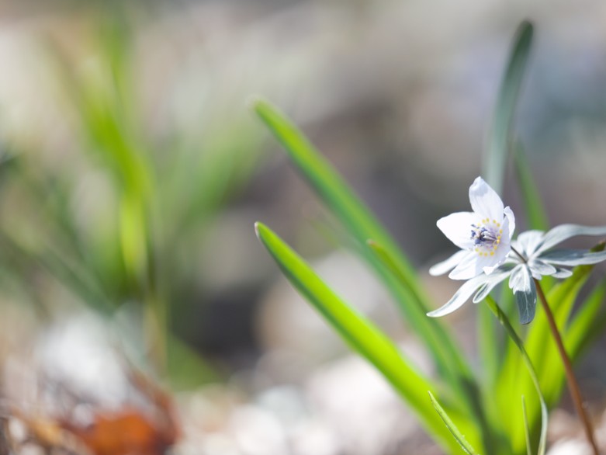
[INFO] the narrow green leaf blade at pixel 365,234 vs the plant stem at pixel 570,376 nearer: The plant stem.
